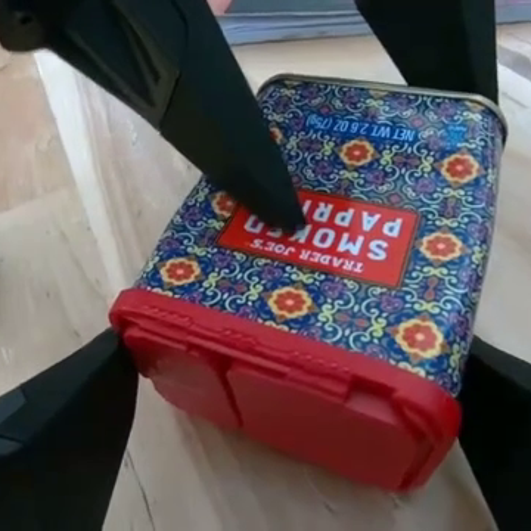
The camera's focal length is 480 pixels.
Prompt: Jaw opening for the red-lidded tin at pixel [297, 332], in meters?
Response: 0.064 m

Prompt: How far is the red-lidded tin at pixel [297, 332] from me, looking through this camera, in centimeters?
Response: 8.5 cm

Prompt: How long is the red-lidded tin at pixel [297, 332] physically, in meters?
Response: 0.092 m

